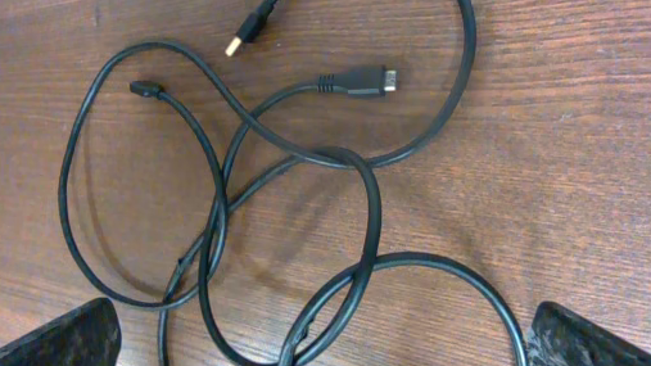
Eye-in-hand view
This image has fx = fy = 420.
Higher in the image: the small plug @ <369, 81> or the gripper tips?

The small plug @ <369, 81>.

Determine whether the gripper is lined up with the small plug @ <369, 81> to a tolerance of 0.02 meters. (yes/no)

No.

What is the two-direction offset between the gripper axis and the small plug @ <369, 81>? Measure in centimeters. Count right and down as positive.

2.2, -2.7

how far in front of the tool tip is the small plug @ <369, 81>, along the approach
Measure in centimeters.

14.3

